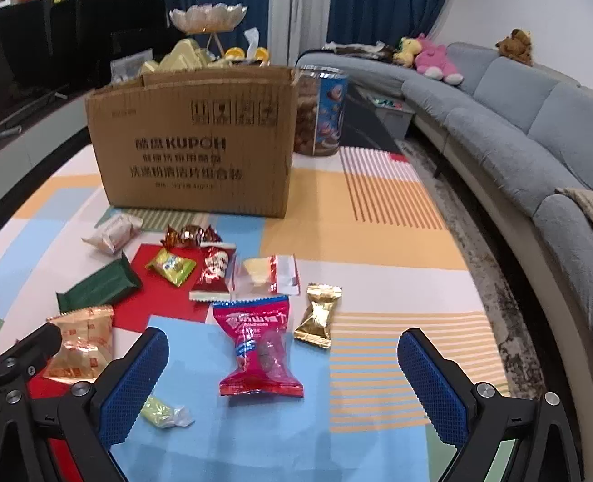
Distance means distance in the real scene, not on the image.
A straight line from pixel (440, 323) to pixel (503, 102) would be 73.5 inches long.
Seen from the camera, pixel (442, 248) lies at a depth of 12.2 inches.
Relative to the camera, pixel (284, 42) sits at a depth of 84.1 inches.
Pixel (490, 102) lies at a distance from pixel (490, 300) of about 57.6 inches.
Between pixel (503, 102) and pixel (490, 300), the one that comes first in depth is pixel (490, 300).
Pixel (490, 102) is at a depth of 54.7 inches.
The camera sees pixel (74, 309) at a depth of 7.6 inches.
